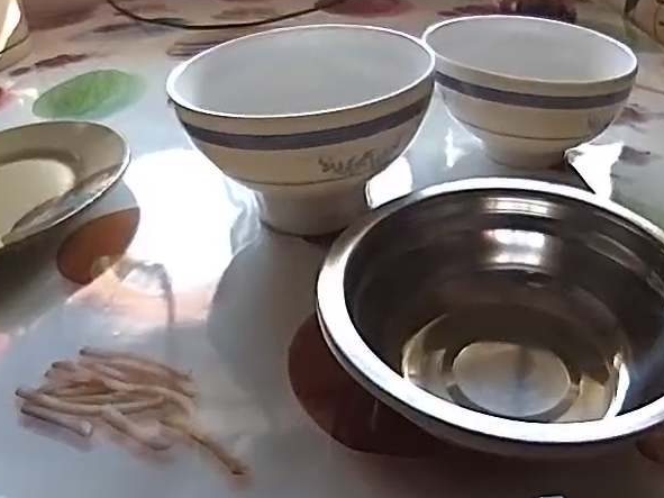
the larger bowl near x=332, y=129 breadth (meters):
0.088
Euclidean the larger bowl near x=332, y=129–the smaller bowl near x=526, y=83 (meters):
0.104
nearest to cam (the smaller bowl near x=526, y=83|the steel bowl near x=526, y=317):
steel bowl
